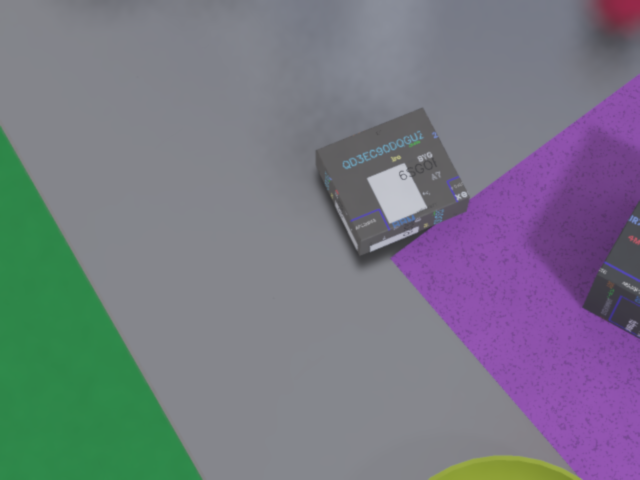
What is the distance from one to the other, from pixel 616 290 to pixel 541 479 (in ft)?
0.43

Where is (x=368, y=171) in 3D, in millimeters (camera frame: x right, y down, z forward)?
(33, -47, 1107)

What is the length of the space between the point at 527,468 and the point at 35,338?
37.05 inches

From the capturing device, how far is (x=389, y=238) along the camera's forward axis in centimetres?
110.6

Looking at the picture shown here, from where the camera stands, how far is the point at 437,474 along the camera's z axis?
100.8 cm

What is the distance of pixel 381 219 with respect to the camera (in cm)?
109.4

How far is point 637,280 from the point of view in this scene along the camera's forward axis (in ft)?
3.40

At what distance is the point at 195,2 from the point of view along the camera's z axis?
1.19m

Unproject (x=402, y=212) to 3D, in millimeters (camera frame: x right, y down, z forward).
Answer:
(56, -19, 1096)

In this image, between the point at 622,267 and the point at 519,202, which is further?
the point at 519,202

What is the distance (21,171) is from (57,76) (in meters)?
0.77

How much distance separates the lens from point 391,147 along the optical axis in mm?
1115

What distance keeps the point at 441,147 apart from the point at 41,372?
843 millimetres

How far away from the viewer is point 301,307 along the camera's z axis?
3.605 ft

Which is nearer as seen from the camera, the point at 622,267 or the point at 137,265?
the point at 622,267

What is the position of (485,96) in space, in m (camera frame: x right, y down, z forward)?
(0.119, -0.104, 1.161)

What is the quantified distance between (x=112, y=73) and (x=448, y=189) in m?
0.26

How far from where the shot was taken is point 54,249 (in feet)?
6.18

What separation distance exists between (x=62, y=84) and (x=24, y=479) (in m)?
0.73

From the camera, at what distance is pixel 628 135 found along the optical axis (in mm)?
1148

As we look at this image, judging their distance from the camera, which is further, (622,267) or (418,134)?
(418,134)
